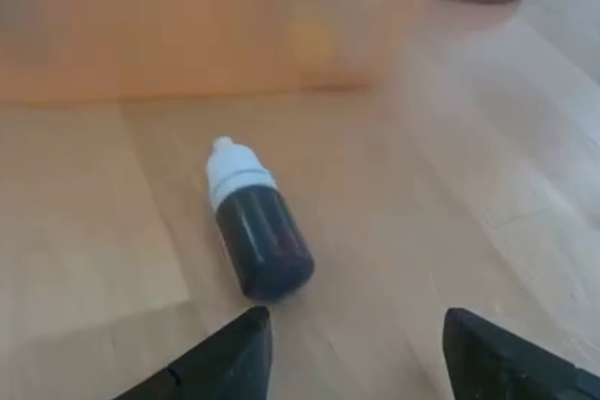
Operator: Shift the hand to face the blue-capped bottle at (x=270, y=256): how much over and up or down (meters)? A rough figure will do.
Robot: Left 0.02 meters; up 0.02 meters.
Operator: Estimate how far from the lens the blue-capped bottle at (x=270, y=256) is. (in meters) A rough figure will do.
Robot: 0.10 meters.
